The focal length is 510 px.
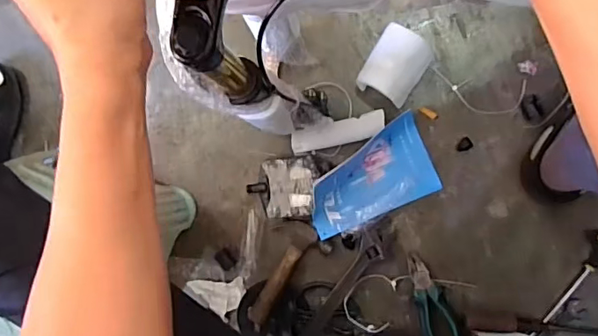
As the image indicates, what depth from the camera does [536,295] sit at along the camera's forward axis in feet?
2.613

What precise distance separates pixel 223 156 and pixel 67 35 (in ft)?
1.951

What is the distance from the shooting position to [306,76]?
84.9 cm

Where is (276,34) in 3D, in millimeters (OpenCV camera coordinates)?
(-32, -193, 745)

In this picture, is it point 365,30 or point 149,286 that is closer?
point 149,286

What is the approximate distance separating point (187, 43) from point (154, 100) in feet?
1.737

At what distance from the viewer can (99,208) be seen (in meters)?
0.287

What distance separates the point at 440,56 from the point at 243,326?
54.1cm

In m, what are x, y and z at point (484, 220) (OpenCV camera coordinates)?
(0.288, 0.081, 0.799)

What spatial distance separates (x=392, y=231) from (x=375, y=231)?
0.091 feet

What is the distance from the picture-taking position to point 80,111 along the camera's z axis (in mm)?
286

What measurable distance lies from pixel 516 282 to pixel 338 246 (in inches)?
11.09

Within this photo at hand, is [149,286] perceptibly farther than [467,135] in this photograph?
No

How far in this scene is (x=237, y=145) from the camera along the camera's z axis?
856 millimetres

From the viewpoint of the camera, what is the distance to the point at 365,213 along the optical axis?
812 millimetres

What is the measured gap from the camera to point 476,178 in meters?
0.807

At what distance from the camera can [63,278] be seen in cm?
28.6

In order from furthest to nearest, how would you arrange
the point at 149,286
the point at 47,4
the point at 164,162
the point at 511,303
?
the point at 164,162 > the point at 511,303 > the point at 149,286 > the point at 47,4

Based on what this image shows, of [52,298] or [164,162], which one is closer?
[52,298]

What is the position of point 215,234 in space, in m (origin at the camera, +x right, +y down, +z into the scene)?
(-0.141, 0.113, 0.875)

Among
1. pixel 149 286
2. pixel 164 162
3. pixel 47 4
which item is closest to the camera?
pixel 47 4

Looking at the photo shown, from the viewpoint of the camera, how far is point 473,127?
804 millimetres

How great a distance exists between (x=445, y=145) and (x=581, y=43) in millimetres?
604
